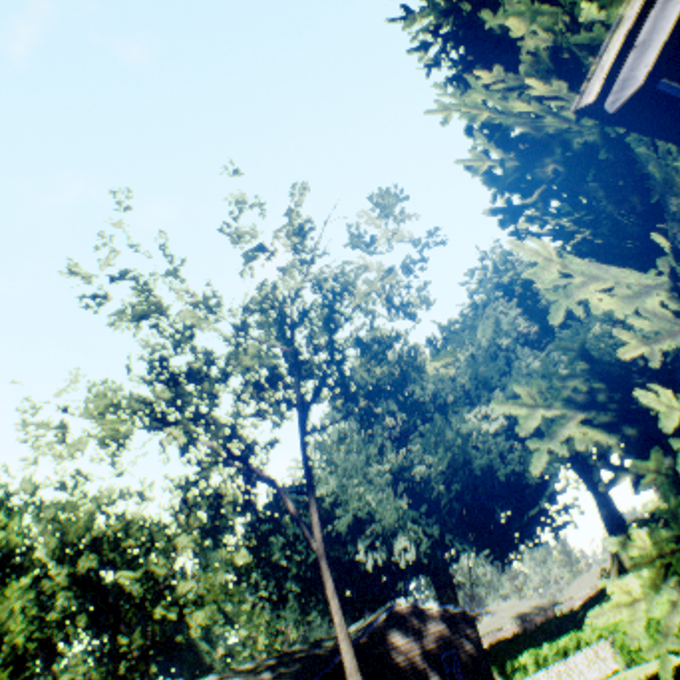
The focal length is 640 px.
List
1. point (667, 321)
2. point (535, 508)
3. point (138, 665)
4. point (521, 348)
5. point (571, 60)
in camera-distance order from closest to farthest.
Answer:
point (667, 321) → point (571, 60) → point (535, 508) → point (138, 665) → point (521, 348)

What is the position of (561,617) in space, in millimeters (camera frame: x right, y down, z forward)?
(24862, 29847, 73995)

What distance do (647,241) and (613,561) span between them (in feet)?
182

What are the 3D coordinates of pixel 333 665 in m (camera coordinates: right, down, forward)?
(-0.05, 15.58, 34.81)

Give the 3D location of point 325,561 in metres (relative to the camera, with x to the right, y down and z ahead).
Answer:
(-0.41, 8.94, 28.79)

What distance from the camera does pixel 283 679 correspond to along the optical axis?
3521 centimetres

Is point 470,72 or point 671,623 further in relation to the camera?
point 470,72

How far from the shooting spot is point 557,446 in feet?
27.6

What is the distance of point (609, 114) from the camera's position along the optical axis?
8.85 feet

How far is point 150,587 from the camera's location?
5807cm

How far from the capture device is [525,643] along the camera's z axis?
70512 millimetres

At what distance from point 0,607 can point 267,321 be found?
14.1 m

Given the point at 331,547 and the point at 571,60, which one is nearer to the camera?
the point at 571,60

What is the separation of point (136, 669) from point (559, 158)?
5334 centimetres

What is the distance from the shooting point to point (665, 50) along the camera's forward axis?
238 cm

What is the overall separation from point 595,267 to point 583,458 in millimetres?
55714

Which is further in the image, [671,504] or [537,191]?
[537,191]

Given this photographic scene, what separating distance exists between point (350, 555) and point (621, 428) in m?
40.8

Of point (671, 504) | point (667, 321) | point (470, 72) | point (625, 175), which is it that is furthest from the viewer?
point (470, 72)

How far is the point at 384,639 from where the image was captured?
37.2 m

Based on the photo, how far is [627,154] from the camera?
28.2 feet

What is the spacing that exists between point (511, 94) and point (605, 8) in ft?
7.17

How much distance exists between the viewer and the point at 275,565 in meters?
54.4
